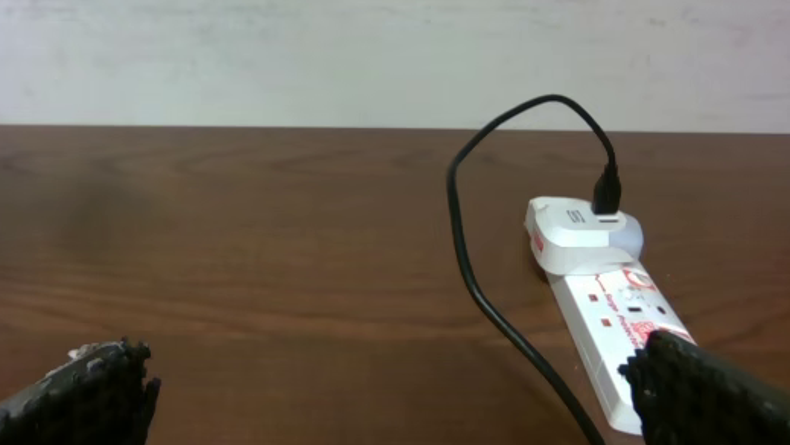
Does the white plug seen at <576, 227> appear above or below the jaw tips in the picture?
above
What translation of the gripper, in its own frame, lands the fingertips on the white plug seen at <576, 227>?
right: 13.3 cm; down: 8.1 cm; forward: 22.6 cm
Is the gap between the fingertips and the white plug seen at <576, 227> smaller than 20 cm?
no
